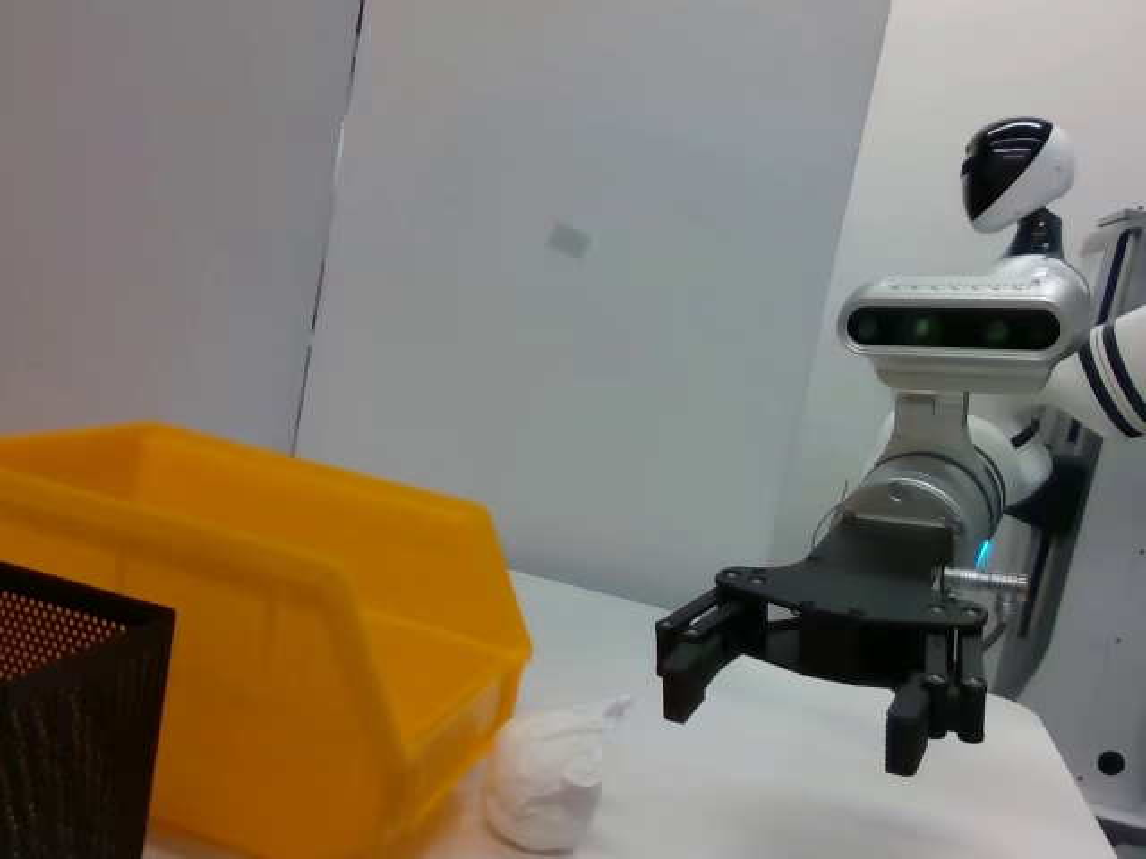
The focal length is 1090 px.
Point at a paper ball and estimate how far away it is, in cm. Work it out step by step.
Position in the image: (547, 779)
Endpoints: (496, 746), (601, 782)
Span in pixels = √((601 - 496)² + (782 - 746)²) = 111 px
True span ≈ 4.4 cm
Distance = focal length · true span / span in pixels = 1090 · 4.4 / 111 = 43.2 cm
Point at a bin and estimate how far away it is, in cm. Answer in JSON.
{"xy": [271, 611], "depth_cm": 37.2}
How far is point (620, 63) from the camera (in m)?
0.831
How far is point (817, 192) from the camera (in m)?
0.819
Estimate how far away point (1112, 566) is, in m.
1.916
